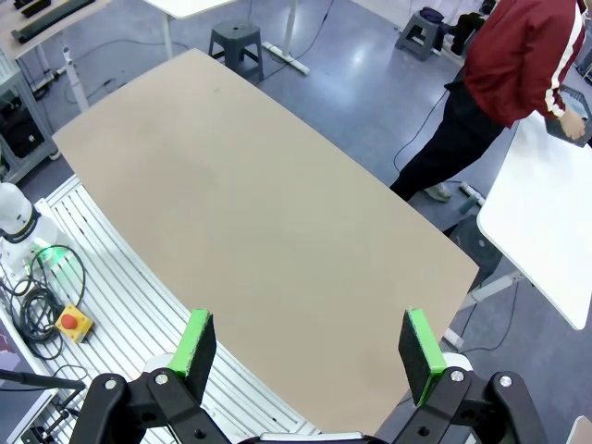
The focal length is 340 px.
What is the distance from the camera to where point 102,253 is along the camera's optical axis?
0.83m

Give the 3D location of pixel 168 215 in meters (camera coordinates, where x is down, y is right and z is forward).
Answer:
(-0.035, -0.311, 0.768)

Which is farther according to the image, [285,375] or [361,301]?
[361,301]

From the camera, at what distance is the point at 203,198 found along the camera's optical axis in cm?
80.4

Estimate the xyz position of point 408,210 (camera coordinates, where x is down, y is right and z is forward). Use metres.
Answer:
(-0.055, 0.302, 0.887)

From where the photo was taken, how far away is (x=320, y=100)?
7.527 feet

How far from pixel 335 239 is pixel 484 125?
823 millimetres

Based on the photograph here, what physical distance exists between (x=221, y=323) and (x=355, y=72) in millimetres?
2451

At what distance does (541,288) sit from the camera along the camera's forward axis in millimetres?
864

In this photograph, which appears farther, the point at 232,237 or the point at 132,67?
the point at 132,67

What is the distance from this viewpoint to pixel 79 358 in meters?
0.70

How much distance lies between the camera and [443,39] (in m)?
3.08

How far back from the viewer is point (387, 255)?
2.670 ft

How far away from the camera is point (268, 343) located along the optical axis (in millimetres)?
680

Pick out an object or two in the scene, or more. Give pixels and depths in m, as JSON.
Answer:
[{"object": "table", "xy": [251, 213], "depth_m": 0.807}]

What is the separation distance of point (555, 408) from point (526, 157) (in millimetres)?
1724

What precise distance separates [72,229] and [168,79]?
0.57 metres

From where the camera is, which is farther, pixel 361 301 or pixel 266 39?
pixel 266 39
